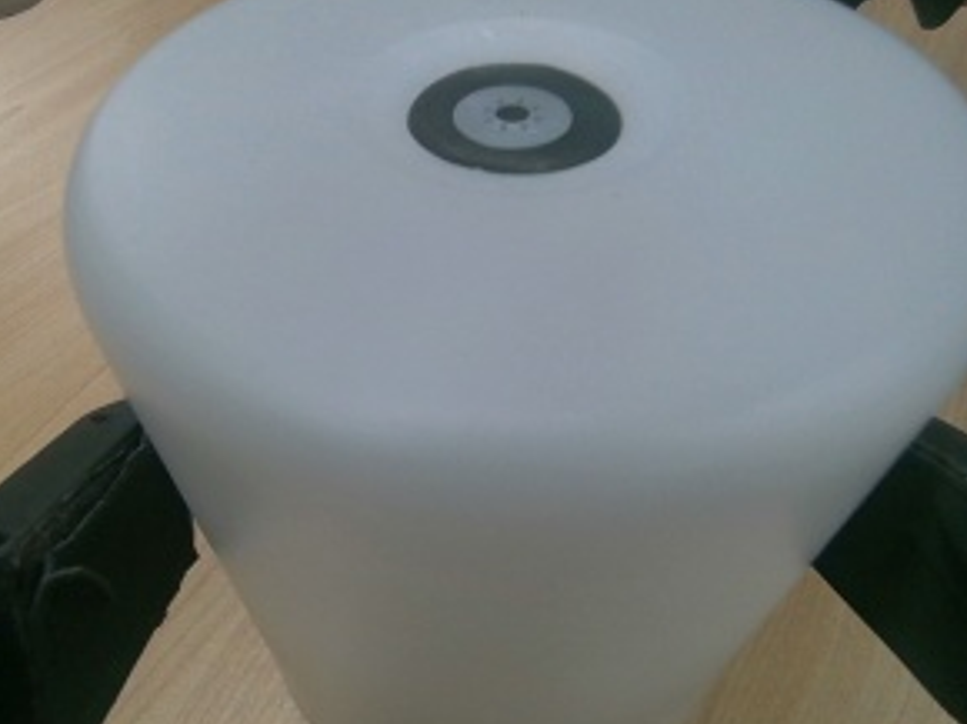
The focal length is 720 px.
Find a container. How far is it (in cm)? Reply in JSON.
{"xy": [511, 398], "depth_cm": 4.4}
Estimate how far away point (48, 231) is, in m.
0.248
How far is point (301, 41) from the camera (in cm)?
6.6
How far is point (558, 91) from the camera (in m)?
0.061
